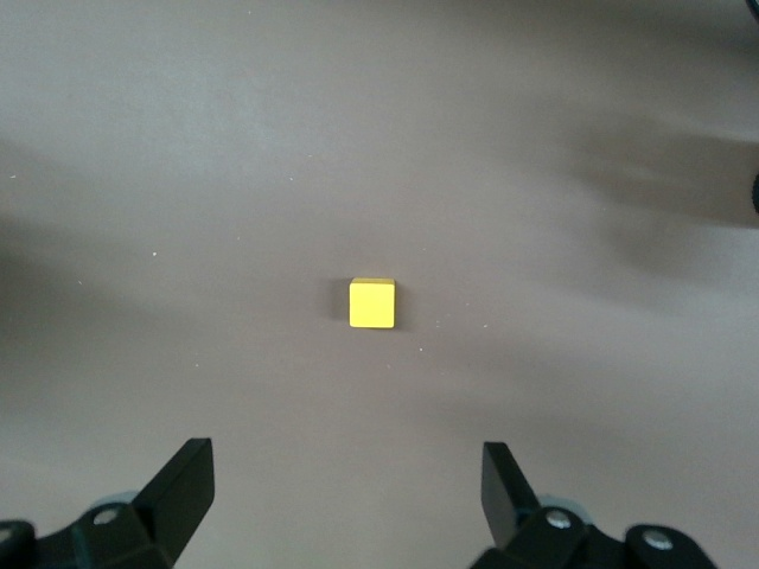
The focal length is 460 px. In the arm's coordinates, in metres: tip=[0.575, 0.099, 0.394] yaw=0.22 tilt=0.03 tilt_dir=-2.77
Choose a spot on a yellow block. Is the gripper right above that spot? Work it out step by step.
Yellow block: pixel (372, 295)
Going straight down, the gripper lands at: (378, 300)
Offset right in the image: about -0.007 m
Offset up in the image: about 0.006 m
Image right, in the arm's axes = (cos(yaw), sin(yaw)) = (cos(0.22), sin(0.22)) = (0.976, 0.218)
Image up, in the arm's axes = (-sin(yaw), cos(yaw)) = (-0.218, 0.976)
Move = offset right * image right + offset up * image up = -0.007 * (0.976, 0.218) + 0.006 * (-0.218, 0.976) = (-0.008, 0.004) m
Target = tip + move = (0.575, 0.099) + (-0.008, 0.004) = (0.567, 0.103) m
Distance to move = sqrt((-0.008)^2 + 0.004^2) = 0.009 m
Lined up (within 0.02 m)? 0.009 < 0.02, so yes
